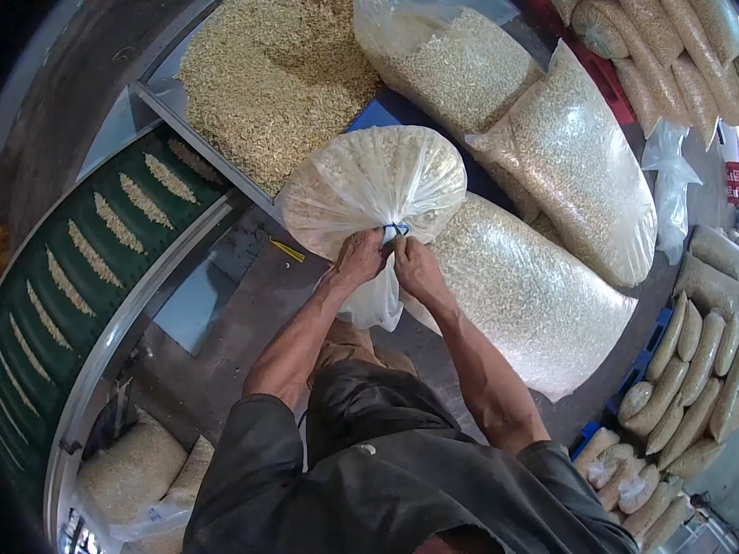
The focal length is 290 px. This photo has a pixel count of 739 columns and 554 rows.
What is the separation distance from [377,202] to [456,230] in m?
0.34

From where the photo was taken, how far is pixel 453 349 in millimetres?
393

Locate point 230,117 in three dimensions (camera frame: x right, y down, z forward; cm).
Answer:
(-59.6, -65.7, 94.9)

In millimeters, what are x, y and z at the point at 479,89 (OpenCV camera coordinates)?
(345, -620, 733)

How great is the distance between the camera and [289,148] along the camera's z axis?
1047mm

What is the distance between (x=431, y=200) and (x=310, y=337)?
0.38 metres

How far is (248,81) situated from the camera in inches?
42.65

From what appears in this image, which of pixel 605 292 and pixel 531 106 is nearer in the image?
pixel 531 106

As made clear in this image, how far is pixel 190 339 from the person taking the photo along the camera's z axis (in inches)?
50.43

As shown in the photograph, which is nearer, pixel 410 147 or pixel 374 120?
pixel 410 147

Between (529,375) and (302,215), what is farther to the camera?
(529,375)

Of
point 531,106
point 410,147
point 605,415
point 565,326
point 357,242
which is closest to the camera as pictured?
point 357,242

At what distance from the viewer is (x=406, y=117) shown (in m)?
0.97

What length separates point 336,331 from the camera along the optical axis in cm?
68.5

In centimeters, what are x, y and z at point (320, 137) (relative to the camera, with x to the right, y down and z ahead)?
(-20.7, -55.9, 104.1)

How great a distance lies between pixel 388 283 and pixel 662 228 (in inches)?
94.84

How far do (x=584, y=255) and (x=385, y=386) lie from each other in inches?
34.07

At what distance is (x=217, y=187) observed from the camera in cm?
126.4

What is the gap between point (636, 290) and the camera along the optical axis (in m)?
1.45

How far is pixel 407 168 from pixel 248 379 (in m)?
0.47

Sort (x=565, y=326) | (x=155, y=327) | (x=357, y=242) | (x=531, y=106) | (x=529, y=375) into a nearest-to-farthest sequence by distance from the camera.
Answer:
(x=357, y=242) → (x=531, y=106) → (x=565, y=326) → (x=529, y=375) → (x=155, y=327)

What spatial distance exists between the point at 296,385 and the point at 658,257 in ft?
8.53

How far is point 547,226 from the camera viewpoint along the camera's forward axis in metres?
0.94
